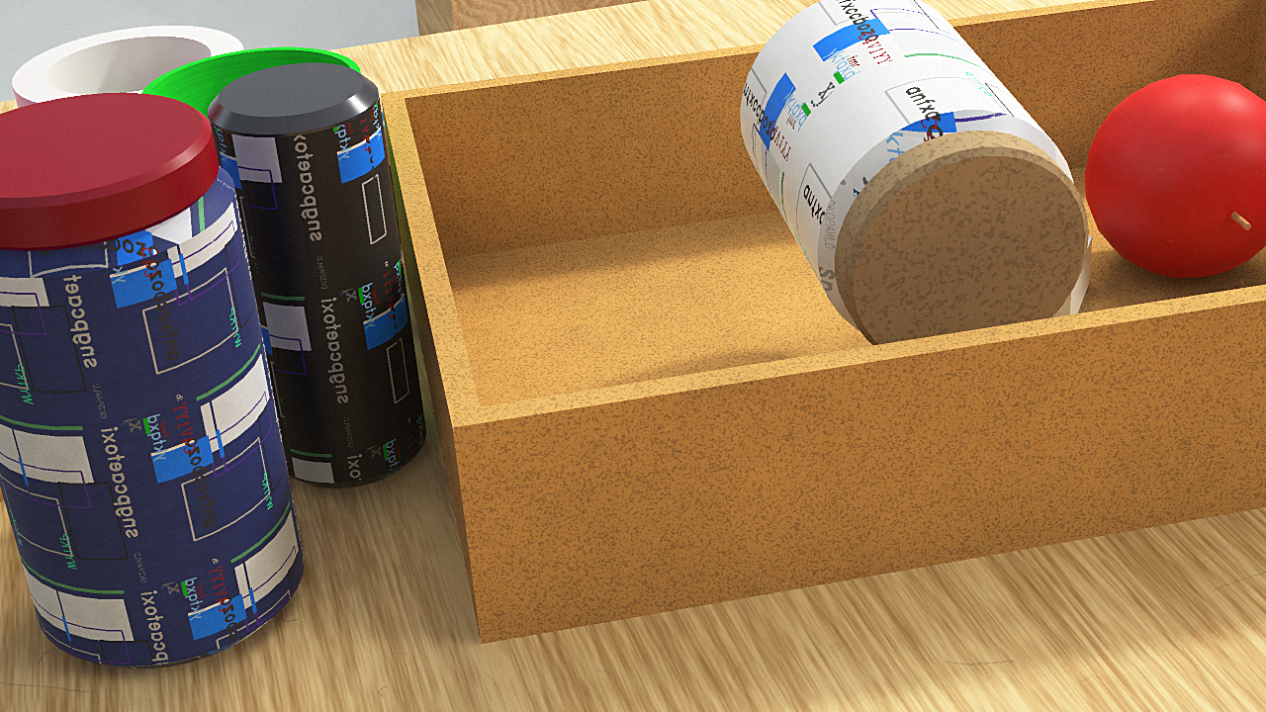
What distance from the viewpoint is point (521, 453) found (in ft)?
1.643

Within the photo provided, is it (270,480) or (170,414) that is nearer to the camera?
(170,414)

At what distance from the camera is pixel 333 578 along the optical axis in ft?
1.846

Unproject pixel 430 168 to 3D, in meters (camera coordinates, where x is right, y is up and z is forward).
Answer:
(-0.081, 0.075, 0.726)

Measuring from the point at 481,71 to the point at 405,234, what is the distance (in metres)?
0.289

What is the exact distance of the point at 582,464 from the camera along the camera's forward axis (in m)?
0.507

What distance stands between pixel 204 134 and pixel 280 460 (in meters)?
0.103

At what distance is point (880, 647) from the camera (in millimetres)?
517

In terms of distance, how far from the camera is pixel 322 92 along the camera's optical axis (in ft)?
1.822

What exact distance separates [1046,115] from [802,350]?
0.612 feet

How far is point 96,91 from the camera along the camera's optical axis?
878 millimetres

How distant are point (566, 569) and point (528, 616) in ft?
0.063

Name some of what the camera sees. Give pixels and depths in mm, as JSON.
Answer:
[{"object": "jar", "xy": [910, 173], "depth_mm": 529}]

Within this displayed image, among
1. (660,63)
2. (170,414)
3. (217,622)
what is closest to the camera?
(170,414)

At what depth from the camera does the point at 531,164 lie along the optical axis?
73.3 cm

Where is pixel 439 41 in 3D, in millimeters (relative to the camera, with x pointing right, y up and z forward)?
(-106, 172, 987)

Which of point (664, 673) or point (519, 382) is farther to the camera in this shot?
point (519, 382)

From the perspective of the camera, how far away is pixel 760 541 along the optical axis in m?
0.532
